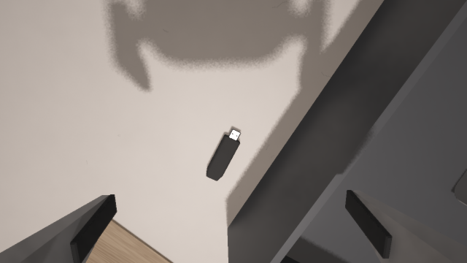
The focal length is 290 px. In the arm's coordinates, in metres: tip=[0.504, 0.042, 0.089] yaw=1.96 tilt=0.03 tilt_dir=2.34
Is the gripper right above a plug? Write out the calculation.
Plug: pixel (223, 155)
Spot straight below the gripper: (227, 138)
Offset right in the picture ≈ -0.003 m
Offset up in the picture ≈ -0.014 m
Picture right, in the arm's axes = (cos(yaw), sin(yaw)) = (cos(1.96), sin(1.96)) = (-0.379, 0.925)
Picture up, in the arm's axes = (-sin(yaw), cos(yaw)) = (-0.925, -0.379)
Move = offset right × picture right + offset up × picture up = -0.003 × (-0.379, 0.925) + (-0.014) × (-0.925, -0.379) = (0.014, 0.003) m
Target = tip + move = (0.504, 0.042) + (0.014, 0.003) = (0.518, 0.045) m
Length of the move = √(0.014² + 0.003²) = 0.014 m
Lined up (within 0.02 m)? 0.014 < 0.02, so yes
